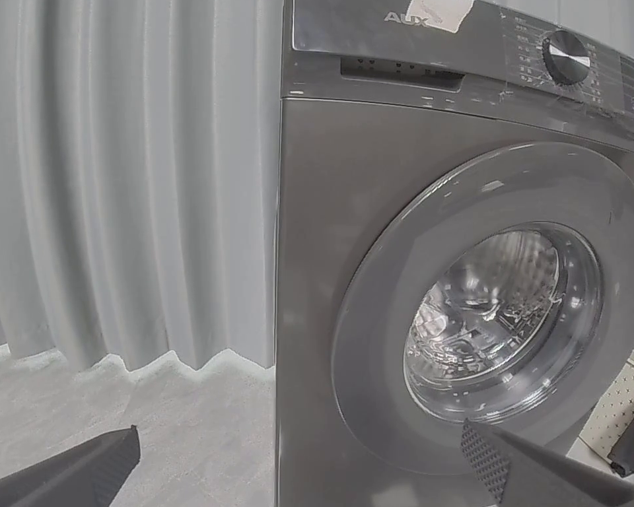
**How far into the scene is the point at (x=437, y=394), counting from the camera (centimeters)? Number only.**
47.5

**How far into the scene is the machine located at (x=453, y=254), counting from the camera (centimeters)? Number only.**
35.1

**How far into the scene is the point at (x=232, y=267), counting from the camera (centimeters)? Number only.**
92.5

